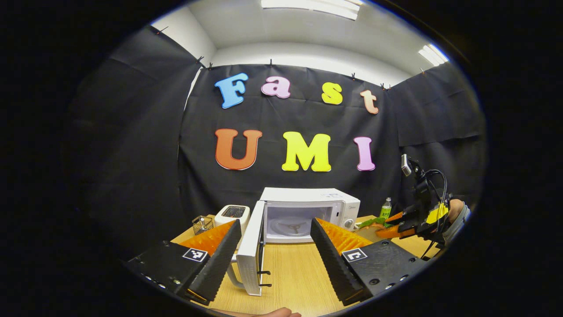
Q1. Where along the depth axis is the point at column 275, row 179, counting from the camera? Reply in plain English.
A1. 34.4 inches or so.

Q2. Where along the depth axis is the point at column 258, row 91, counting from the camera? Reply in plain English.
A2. 35.7 inches or so.

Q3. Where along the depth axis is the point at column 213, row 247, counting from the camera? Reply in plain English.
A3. 3.1 inches or so.

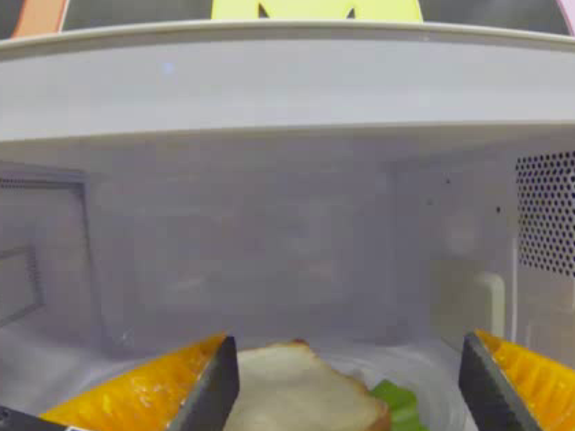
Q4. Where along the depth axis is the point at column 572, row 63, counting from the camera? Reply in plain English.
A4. 4.4 inches or so.

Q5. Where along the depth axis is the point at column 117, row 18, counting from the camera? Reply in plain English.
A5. 19.1 inches or so.

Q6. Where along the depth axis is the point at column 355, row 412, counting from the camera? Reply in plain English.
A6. 7.0 inches or so.

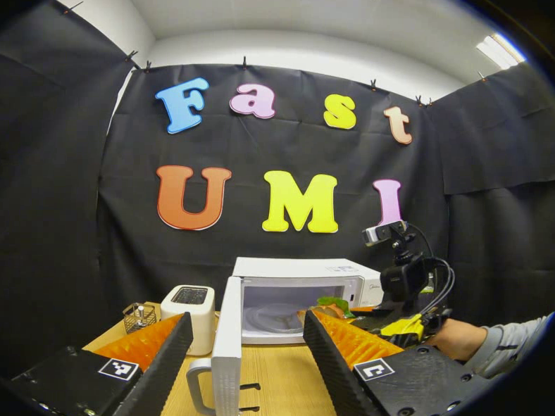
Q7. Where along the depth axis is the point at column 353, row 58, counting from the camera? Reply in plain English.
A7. 46.8 inches or so.

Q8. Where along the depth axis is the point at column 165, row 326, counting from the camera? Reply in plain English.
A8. 4.2 inches or so.

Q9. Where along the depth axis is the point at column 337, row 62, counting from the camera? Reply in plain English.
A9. 45.1 inches or so.

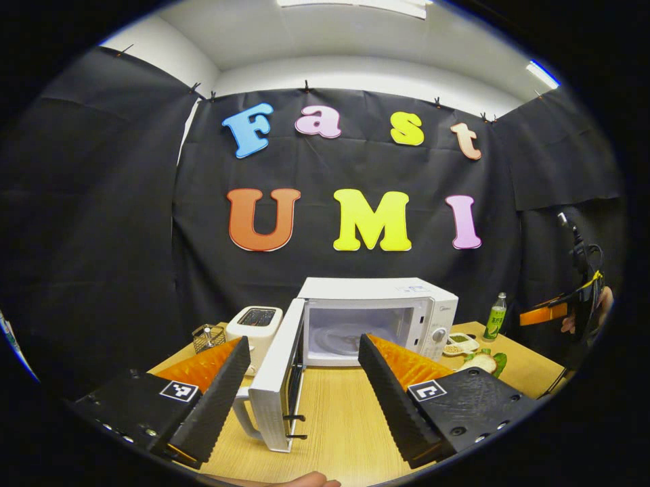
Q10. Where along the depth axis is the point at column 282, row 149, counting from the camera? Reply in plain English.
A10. 34.2 inches or so.

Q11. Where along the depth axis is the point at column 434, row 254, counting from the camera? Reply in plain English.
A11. 33.9 inches or so.

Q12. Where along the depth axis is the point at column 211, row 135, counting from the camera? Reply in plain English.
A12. 32.4 inches or so.

